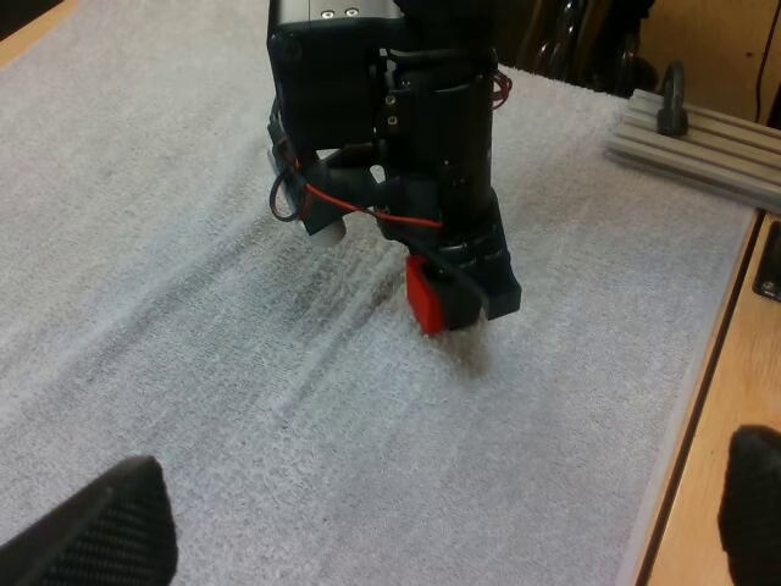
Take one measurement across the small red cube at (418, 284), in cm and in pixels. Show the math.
True size: about 5.7 cm
Endpoints: (408, 256), (436, 333)
Size in the image = sqrt((436 - 408)^2 + (333 - 256)^2) = 82 px
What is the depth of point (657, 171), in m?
0.613
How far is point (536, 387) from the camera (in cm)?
48.2
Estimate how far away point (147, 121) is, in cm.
68.4
